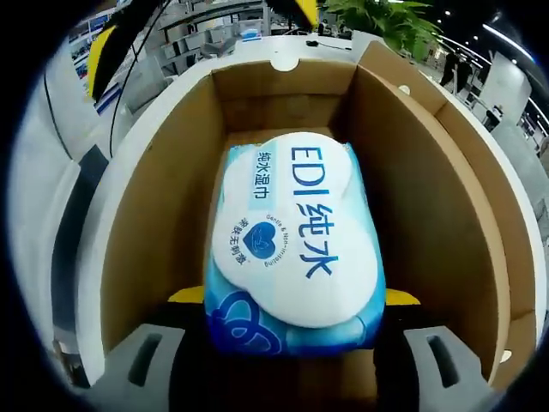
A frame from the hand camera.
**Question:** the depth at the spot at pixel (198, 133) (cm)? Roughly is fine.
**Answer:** That's 13 cm.

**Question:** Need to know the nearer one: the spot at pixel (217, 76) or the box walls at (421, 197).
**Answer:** That's the box walls at (421, 197).

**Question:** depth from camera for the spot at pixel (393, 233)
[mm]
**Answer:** Maybe 111 mm.

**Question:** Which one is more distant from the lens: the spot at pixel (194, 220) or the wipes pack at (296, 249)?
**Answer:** Farther: the spot at pixel (194, 220)

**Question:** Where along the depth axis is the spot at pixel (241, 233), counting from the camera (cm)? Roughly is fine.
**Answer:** It's about 8 cm away.

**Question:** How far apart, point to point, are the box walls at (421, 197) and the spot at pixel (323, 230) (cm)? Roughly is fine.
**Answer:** About 6 cm apart.

